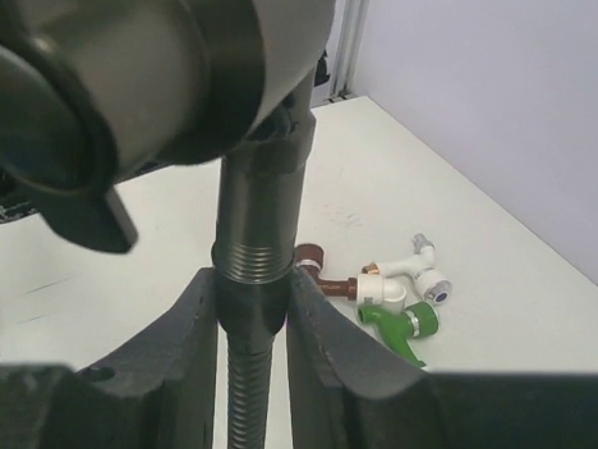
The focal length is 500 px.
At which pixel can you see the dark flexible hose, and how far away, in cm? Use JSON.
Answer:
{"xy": [253, 407], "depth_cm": 15.1}

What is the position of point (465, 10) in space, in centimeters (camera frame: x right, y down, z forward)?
(23.4, -30.2, 71.9)

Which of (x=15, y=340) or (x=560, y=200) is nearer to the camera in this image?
(x=15, y=340)

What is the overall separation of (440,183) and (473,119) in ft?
0.348

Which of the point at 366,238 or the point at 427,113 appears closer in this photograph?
the point at 366,238

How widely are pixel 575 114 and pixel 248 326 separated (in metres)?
0.634

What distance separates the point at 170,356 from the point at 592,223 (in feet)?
2.292

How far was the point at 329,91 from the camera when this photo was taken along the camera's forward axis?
1005 mm

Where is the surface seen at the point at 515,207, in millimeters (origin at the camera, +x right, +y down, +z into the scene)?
(313, -24, 750)

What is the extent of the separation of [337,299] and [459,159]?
1.152ft

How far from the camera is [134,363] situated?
3.08 inches

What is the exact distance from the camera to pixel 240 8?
0.199ft

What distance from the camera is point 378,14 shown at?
86.7 cm

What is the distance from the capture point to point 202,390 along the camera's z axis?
100mm

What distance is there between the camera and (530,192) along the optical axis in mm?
722

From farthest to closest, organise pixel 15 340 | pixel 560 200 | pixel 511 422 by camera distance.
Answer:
1. pixel 560 200
2. pixel 15 340
3. pixel 511 422

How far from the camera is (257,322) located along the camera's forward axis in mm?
132

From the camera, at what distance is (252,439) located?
16.2 cm
